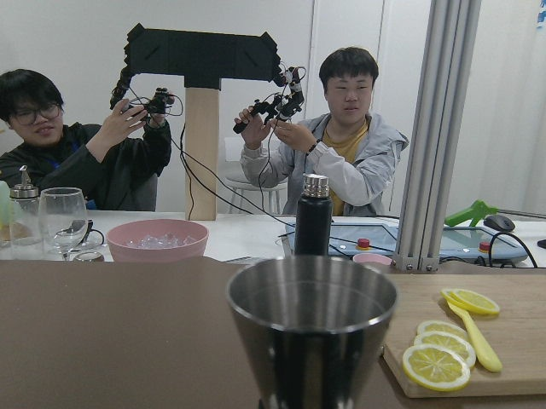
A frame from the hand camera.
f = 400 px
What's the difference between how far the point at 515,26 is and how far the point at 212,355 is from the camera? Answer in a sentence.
In this image, the point at 515,26 is behind the point at 212,355 by roughly 201.5cm.
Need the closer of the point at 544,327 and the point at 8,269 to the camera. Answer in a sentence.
From the camera's viewpoint, the closer of the point at 544,327 and the point at 8,269 is the point at 544,327.
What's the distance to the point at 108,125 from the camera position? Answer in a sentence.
The depth at the point at 108,125 is 118.6cm.
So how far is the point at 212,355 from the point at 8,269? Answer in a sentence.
The point at 8,269 lies at a distance from the point at 212,355 of about 37.1cm.
